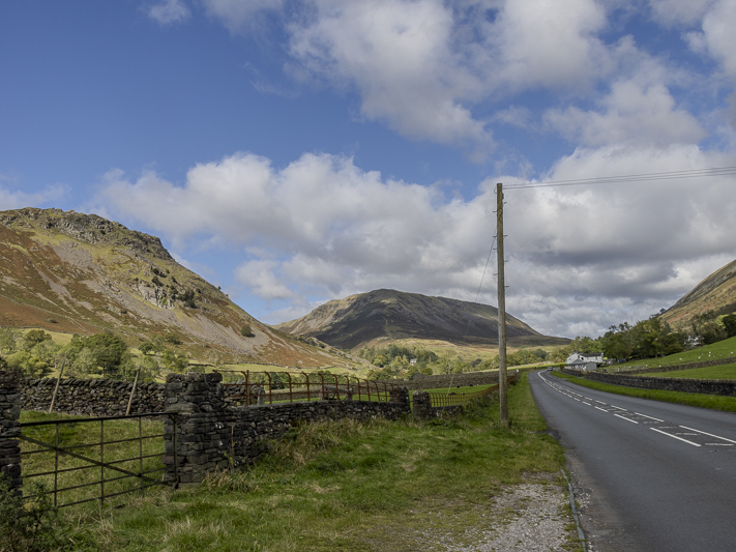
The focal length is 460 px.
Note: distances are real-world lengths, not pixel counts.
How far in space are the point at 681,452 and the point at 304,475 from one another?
11.6m

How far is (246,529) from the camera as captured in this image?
792 centimetres

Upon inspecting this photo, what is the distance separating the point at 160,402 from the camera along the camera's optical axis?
24108mm

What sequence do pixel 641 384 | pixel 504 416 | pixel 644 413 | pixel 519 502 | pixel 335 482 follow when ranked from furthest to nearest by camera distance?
pixel 641 384, pixel 644 413, pixel 504 416, pixel 335 482, pixel 519 502

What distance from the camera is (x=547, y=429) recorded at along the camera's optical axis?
23.9 m

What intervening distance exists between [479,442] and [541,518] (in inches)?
384

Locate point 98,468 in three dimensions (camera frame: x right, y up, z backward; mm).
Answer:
(-8302, -5943, -14133)

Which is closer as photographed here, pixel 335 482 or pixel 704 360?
pixel 335 482

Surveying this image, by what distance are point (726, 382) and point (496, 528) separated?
3472cm

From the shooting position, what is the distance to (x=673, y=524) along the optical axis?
7.77 m

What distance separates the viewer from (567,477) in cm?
1242

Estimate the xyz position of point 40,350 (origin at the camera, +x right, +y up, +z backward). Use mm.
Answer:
(-50160, -11465, -70167)

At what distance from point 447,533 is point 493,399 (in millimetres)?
42428

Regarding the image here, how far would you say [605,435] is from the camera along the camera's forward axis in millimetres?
20113

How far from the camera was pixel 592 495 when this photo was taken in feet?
34.0

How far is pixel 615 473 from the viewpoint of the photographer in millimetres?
12348

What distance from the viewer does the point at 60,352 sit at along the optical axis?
226 feet

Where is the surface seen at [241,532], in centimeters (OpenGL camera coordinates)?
(-215, -438, -784)

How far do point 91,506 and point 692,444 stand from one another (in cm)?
1770

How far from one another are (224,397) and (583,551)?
9984 millimetres

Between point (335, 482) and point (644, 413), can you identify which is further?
point (644, 413)

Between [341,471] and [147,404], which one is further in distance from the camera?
[147,404]

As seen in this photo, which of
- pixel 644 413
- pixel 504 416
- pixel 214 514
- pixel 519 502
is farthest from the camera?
pixel 644 413
